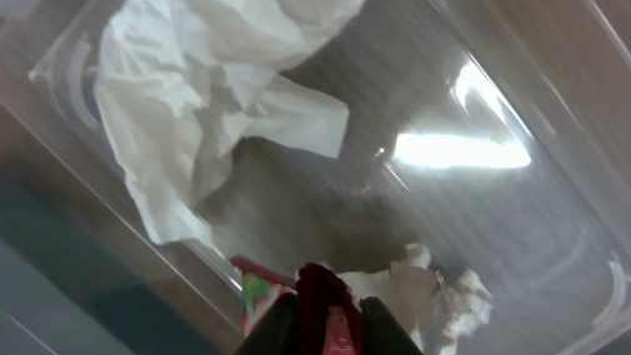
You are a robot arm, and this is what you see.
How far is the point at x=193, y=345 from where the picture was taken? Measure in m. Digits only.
0.229
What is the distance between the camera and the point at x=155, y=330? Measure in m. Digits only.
0.228
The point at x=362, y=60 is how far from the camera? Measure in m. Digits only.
0.180
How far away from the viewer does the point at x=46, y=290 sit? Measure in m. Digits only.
0.228
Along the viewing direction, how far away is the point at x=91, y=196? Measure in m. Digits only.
0.205
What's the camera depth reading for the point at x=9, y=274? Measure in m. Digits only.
0.227
